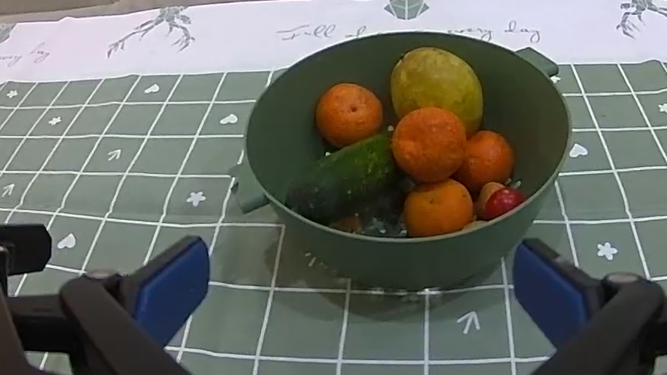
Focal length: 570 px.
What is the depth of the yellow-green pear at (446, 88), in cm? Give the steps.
Actual size ≈ 6.4 cm
Edge pixels: (390, 76), (483, 97)
Apparent size = √((483 − 390)² + (97 − 76)²) = 95 px
Depth = focal length × actual size / apparent size = 570 × 6.4 / 95 = 38.4 cm
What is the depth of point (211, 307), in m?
0.33
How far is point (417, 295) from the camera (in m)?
0.33
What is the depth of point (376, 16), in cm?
60.9
